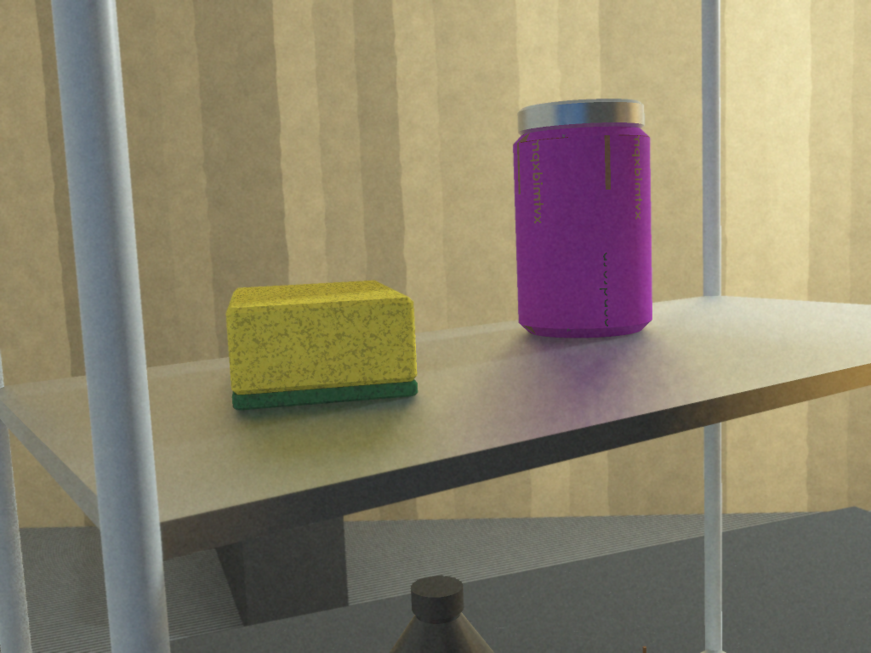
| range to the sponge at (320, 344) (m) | 0.3 |
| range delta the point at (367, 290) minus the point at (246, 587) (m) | -2.0 |
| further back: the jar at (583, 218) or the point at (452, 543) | point at (452, 543) |
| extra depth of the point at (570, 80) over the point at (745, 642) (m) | 2.3 |
